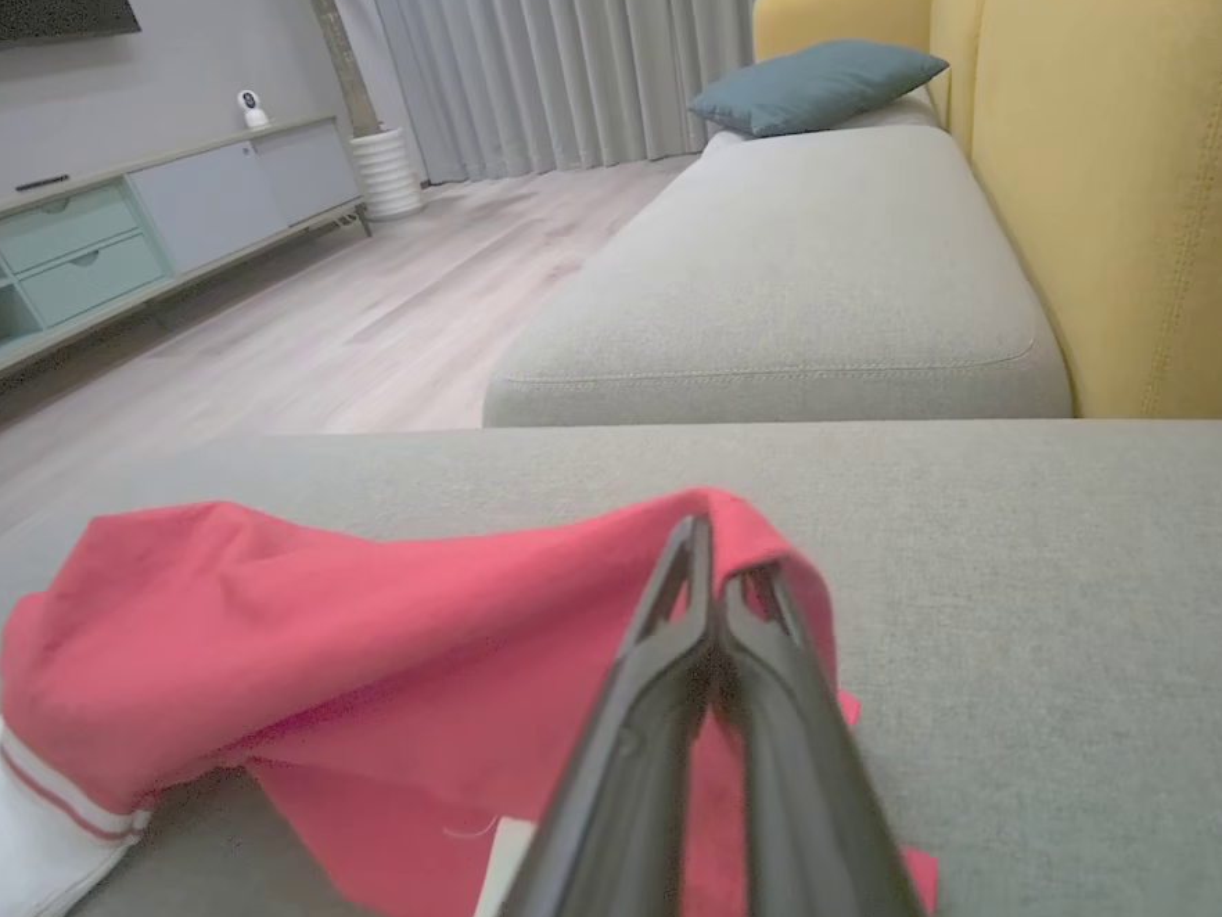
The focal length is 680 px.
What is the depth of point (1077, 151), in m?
0.605
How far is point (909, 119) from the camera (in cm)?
153.7
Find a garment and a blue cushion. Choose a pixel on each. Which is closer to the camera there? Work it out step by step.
Garment: at (372, 669), depth ≈ 19.6 cm
Blue cushion: at (802, 90), depth ≈ 149.4 cm
Depths: 19.6 < 149.4
Closer: garment
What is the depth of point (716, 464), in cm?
40.8
